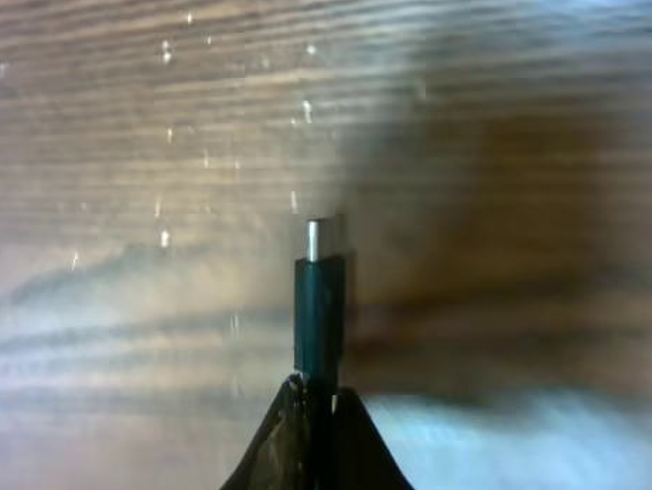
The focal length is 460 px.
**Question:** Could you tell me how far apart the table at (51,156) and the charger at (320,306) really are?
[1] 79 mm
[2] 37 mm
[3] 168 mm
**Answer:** 1

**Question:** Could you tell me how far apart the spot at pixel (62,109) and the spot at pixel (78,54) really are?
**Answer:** 14 mm.

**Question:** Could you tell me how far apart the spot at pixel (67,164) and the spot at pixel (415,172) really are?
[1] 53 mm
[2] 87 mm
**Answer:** 2

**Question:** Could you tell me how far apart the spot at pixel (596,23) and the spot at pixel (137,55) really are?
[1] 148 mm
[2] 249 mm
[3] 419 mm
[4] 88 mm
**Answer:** 4

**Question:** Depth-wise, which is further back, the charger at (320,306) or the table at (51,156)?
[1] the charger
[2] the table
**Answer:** 2

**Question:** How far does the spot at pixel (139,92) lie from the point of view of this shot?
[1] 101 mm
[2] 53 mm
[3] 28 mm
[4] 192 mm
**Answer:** 1

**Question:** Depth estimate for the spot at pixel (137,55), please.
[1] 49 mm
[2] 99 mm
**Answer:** 2

